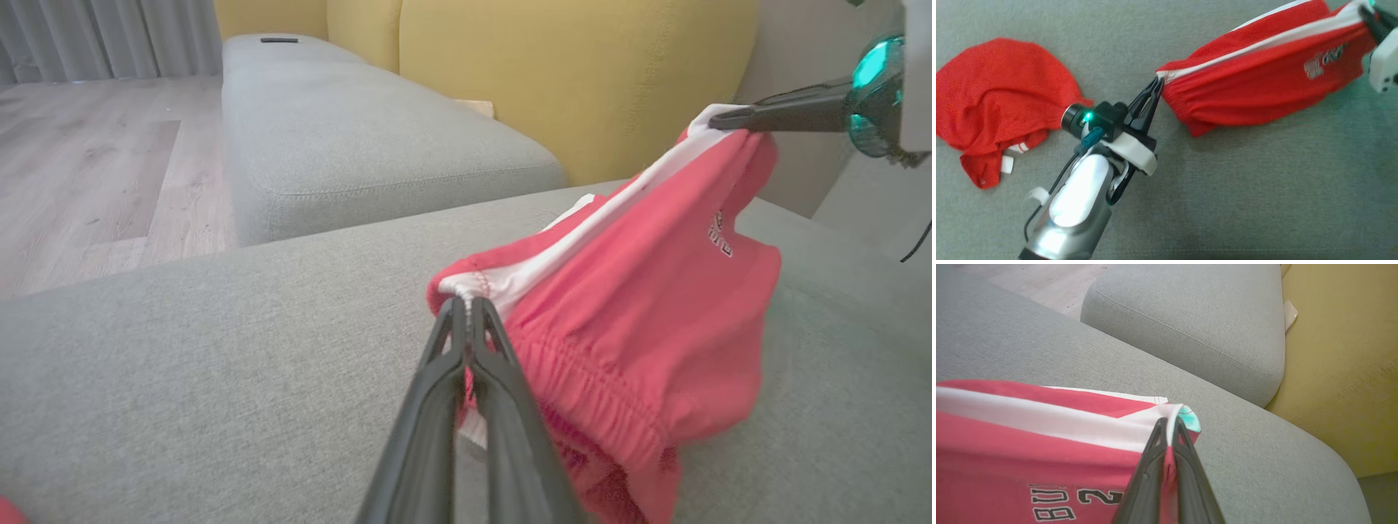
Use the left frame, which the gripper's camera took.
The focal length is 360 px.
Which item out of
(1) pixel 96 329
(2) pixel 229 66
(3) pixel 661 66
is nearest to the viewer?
(1) pixel 96 329

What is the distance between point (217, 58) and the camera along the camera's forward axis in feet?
8.75

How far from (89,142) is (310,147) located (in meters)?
1.62

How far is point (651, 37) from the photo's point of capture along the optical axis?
0.55 m

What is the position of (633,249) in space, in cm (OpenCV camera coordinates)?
(6.8, -1.2, 14.3)

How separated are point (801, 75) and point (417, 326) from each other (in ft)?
2.81

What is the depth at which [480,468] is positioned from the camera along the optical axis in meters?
0.15

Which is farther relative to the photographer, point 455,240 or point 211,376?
point 455,240

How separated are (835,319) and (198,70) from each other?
3732 millimetres

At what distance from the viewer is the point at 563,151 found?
728 mm

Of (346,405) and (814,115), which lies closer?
(346,405)

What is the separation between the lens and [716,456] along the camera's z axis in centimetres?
16.5

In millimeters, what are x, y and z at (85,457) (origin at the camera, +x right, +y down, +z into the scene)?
(-158, 75, 138)

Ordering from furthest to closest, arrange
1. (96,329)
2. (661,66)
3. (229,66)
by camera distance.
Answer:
(229,66)
(661,66)
(96,329)

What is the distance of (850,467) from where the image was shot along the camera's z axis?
0.17 meters

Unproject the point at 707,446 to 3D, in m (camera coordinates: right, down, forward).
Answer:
(0.117, 0.082, 0.169)

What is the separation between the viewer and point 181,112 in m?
1.80

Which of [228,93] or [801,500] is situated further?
[228,93]

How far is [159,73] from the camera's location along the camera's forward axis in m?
2.54

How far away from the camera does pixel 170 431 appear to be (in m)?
0.15

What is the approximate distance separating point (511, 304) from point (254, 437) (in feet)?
0.42

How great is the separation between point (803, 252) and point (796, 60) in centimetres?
51.5

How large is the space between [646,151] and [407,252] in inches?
22.27
